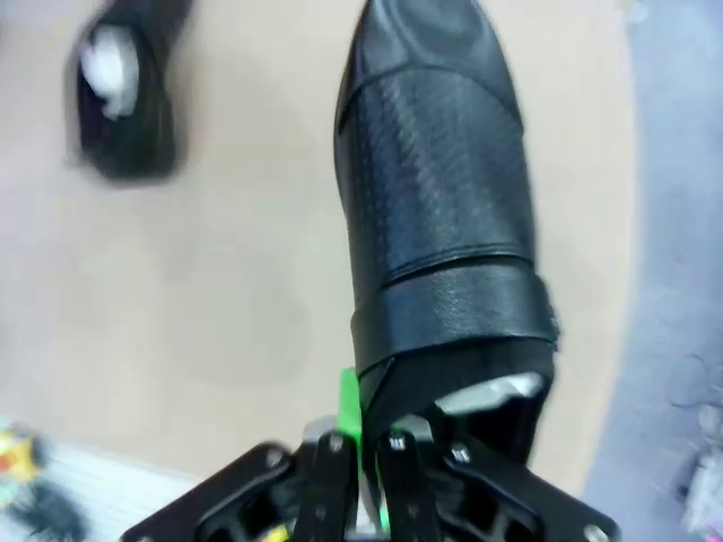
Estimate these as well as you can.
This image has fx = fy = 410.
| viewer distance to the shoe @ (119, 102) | 241 millimetres |
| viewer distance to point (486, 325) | 101 millimetres |
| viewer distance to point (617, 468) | 1305 millimetres |
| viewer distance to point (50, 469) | 540 millimetres |
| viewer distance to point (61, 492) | 541 millimetres |
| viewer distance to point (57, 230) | 321 millimetres |
